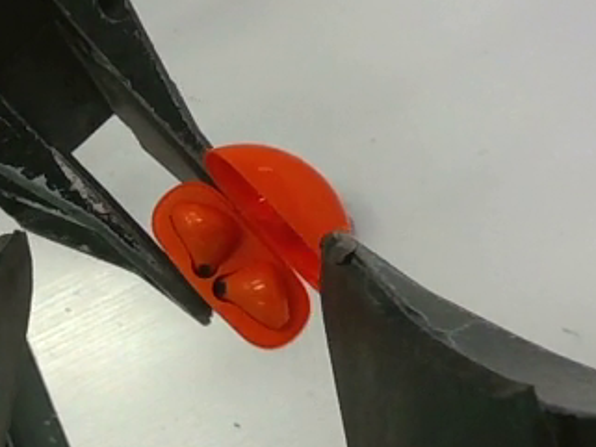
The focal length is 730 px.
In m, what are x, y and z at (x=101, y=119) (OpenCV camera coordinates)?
(-0.065, -0.034, 0.231)

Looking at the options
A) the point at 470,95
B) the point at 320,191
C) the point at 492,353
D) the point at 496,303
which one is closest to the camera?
the point at 492,353

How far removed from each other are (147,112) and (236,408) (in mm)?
308

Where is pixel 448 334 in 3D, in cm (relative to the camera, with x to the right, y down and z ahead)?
(1.8, 1.4, 9.7)

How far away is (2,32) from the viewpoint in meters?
0.183

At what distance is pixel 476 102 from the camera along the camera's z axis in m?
0.503

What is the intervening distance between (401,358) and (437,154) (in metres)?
0.406

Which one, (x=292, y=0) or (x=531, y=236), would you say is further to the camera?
(x=292, y=0)

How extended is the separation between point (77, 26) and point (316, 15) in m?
0.367

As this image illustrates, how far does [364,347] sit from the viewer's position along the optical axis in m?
0.121

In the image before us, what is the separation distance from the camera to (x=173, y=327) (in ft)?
1.537

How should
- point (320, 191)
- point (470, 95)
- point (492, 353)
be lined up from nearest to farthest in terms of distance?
point (492, 353) → point (320, 191) → point (470, 95)

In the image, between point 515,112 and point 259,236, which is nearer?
point 259,236

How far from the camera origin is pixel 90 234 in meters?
0.191

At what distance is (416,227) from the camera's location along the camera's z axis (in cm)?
48.3

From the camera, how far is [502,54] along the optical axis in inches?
20.12

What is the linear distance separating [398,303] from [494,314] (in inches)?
14.97

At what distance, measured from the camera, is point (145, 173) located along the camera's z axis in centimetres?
49.2

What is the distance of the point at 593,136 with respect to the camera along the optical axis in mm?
496

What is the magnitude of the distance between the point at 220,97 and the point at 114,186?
0.097 metres

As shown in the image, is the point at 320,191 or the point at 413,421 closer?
the point at 413,421

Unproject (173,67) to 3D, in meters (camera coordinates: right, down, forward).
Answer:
(-0.090, -0.113, 0.511)

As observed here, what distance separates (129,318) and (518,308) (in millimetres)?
243
